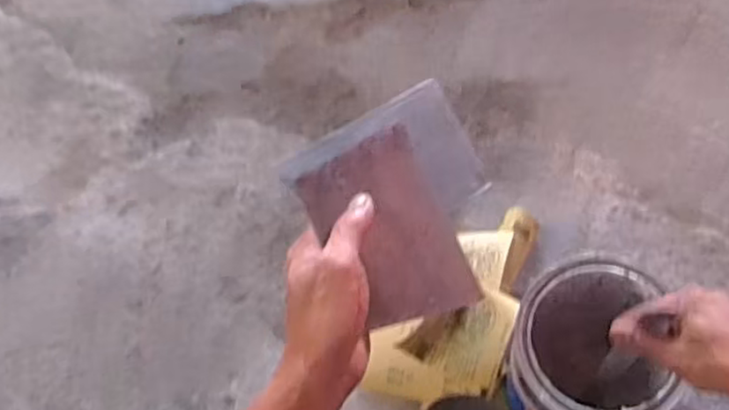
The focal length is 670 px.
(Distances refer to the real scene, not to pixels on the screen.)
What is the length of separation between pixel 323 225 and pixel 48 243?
68.5 centimetres

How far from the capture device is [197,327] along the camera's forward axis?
0.926 metres

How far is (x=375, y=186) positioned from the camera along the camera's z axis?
1.598 ft

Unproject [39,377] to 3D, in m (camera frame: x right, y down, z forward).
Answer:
(-0.408, 0.220, 0.918)

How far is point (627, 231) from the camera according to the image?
892 millimetres

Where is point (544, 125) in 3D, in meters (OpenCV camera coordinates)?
(0.275, -0.120, 0.998)

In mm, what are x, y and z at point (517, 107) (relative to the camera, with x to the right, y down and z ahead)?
(238, -151, 1017)

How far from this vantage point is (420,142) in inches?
20.18

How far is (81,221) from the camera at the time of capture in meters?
1.022

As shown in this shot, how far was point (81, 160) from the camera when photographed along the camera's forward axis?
1070 mm

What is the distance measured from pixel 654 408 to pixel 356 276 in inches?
13.28

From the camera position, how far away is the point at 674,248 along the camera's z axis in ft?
2.814

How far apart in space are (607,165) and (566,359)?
31.1cm

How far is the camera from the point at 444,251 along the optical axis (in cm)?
49.2

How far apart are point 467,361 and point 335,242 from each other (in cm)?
42.1

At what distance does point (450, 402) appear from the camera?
2.644 feet

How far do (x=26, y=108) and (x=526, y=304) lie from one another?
869mm

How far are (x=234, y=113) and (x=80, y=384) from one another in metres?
0.439
